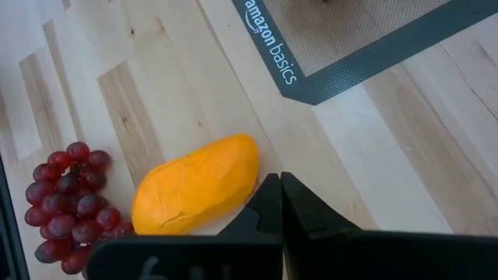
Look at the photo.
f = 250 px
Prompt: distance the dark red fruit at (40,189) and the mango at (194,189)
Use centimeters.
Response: Approximately 13.3 cm.

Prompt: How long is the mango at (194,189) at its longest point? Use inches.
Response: Roughly 4.0 in.

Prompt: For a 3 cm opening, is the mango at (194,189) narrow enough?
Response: Nope.

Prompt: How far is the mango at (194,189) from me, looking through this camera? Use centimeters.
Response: 17.4 cm, roughly.

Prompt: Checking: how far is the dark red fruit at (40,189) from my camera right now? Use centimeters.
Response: Estimated at 20.0 cm.

